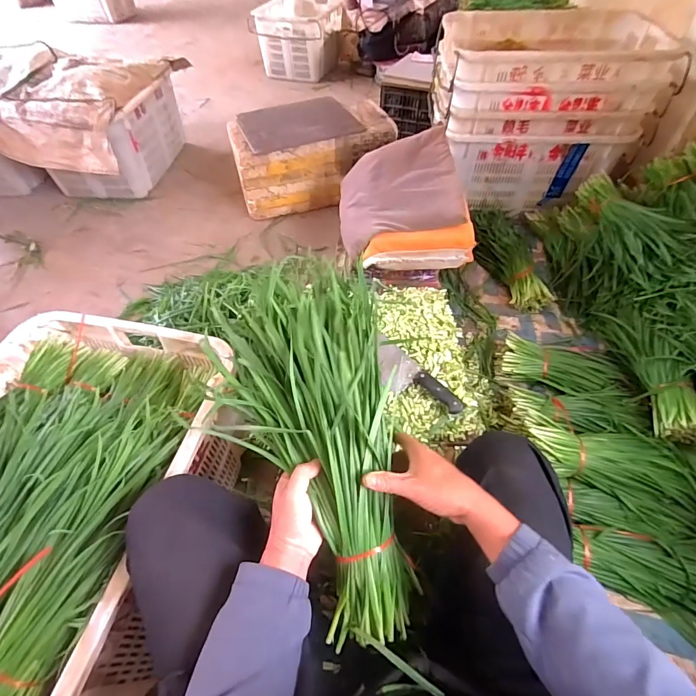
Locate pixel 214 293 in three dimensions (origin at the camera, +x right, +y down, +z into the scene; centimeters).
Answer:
(-40.4, -16.3, 117.2)

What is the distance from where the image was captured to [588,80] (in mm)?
1134

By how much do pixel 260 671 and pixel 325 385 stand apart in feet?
0.987

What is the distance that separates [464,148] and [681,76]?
59.0cm

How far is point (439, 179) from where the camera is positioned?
1.156 meters

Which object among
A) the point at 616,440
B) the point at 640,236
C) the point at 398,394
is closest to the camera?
the point at 398,394

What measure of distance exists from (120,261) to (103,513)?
48.91 inches

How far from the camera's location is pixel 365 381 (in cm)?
50.9

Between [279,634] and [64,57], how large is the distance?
8.734 feet

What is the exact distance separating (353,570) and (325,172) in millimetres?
1464

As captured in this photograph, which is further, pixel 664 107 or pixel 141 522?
pixel 664 107

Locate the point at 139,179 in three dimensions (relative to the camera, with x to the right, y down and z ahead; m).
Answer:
(-0.943, -0.762, 1.750)

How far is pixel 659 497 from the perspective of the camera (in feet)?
2.804

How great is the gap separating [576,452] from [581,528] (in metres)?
0.160

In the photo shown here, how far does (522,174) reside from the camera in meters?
1.398

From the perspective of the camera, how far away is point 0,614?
0.489m

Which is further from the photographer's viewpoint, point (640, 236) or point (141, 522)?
point (640, 236)

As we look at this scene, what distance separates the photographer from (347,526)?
19.11 inches

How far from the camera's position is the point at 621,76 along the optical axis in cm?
111.0

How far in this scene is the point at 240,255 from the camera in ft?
4.880

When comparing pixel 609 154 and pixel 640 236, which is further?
pixel 609 154

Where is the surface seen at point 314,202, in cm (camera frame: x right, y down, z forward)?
(-14.3, -62.5, 166.5)

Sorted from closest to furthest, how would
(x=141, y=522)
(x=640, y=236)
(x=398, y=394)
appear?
(x=141, y=522) → (x=398, y=394) → (x=640, y=236)
